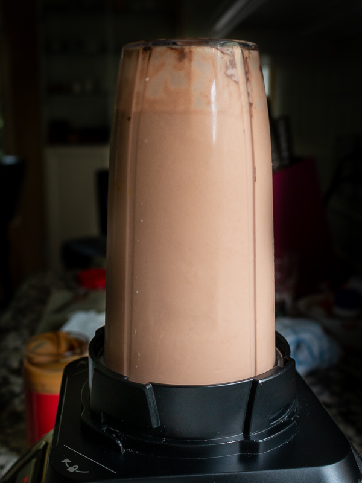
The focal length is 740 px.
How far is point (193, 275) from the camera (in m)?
0.582
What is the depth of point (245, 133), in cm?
58.1
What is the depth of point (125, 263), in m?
0.596
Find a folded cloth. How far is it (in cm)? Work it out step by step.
Pixel: (308, 343)
Endpoints: (277, 317), (332, 365)
Span in pixels = sqrt((332 - 277)^2 + (365 - 317)^2) = 73 px
Physical span ≈ 9.9 cm
Depth = focal length * physical span / span in pixels = 740 * 9.9 / 73 = 100.4 cm
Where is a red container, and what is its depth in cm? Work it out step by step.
Pixel: (47, 378)
Endpoints: (29, 443), (59, 332)
Span in pixels = sqrt((59 - 29)^2 + (443 - 332)^2) = 115 px
Physical span ≈ 12.2 cm
Depth = focal length * physical span / span in pixels = 740 * 12.2 / 115 = 78.5 cm
